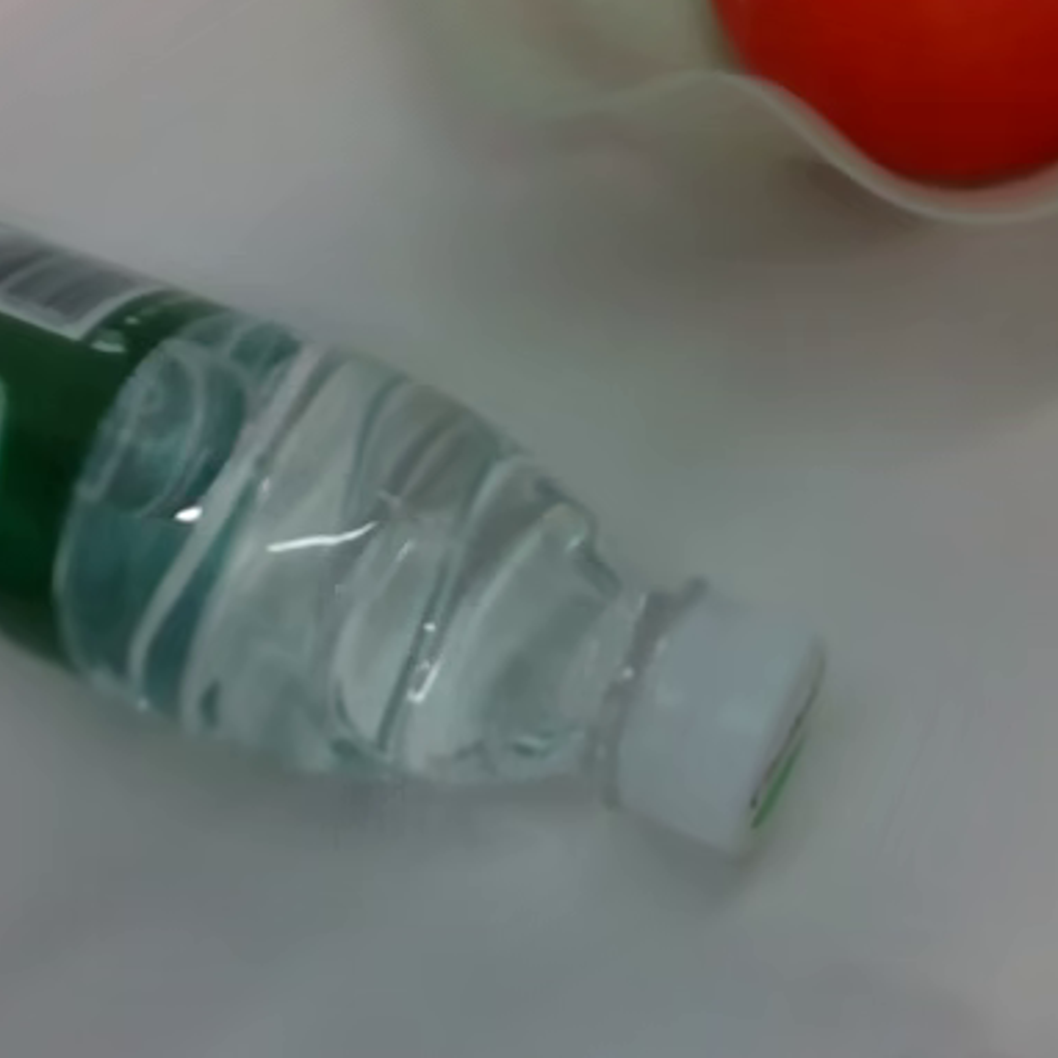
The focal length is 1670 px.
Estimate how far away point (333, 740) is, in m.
0.23
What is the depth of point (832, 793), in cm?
24.8
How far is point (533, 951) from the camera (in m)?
0.25
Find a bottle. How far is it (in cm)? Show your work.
Location: (206, 555)
Edge pixels: (155, 715), (297, 339)
Size in pixels = sqrt((297 - 155)^2 + (715 - 339)^2) = 402 px
Physical size ≈ 5.6 cm
Distance = focal length * physical size / size in pixels = 1670 * 5.6 / 402 = 23.3 cm
